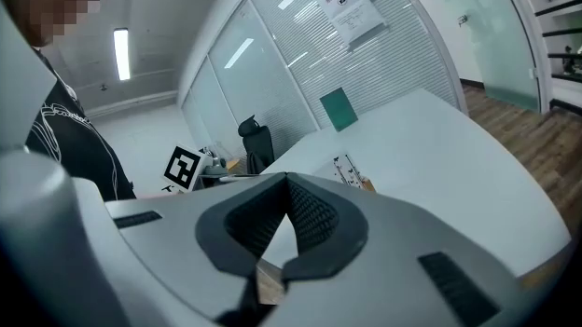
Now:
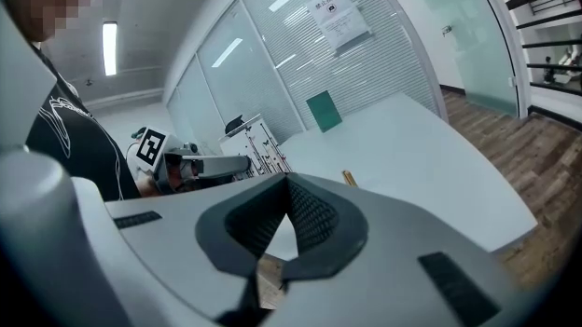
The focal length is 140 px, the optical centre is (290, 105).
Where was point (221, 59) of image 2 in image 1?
[233, 60]
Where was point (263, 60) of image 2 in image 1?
[275, 59]
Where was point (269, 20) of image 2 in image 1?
[278, 17]
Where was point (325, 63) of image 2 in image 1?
[338, 59]
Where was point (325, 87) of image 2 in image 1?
[340, 83]
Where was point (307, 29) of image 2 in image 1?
[318, 24]
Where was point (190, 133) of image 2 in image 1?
[205, 134]
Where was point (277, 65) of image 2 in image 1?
[289, 64]
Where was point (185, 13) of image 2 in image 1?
[195, 16]
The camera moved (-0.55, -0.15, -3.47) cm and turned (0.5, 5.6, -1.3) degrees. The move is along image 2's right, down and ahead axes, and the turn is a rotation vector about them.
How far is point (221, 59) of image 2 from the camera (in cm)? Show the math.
In image 1: (233, 60)
Lens distortion: too large to triangulate
Depth by eye ~ 164.7 cm
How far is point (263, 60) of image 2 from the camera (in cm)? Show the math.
In image 1: (275, 59)
Lens distortion: small
Without the rotation = (275, 59) rotated by (-0.5, -5.6, 1.3) degrees = (262, 59)
Parallax in x = 262 - 263 = -1 px, too small to triangulate
Depth by eye ~ 136.3 cm
